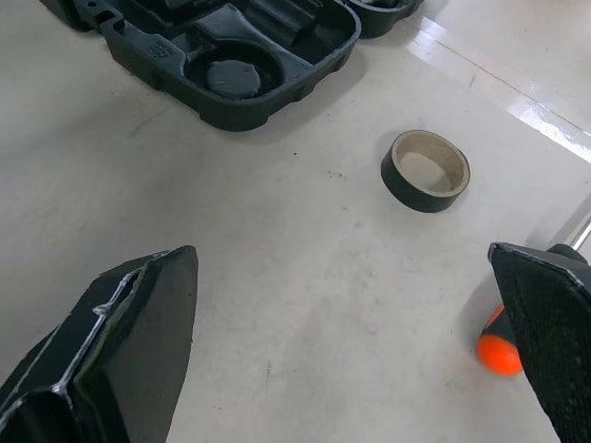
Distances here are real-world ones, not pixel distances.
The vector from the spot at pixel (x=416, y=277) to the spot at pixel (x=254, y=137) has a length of 0.122 m.
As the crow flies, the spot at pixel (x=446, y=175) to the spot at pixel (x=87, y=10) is 0.240 m.
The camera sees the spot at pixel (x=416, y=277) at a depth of 0.222 m.
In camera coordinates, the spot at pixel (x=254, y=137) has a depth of 0.249 m.
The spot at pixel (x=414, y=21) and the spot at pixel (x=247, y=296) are 0.265 m apart.
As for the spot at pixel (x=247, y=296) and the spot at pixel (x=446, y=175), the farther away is the spot at pixel (x=446, y=175).
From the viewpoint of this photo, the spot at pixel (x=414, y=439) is 0.183 m away.
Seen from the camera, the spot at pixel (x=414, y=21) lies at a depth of 0.333 m.
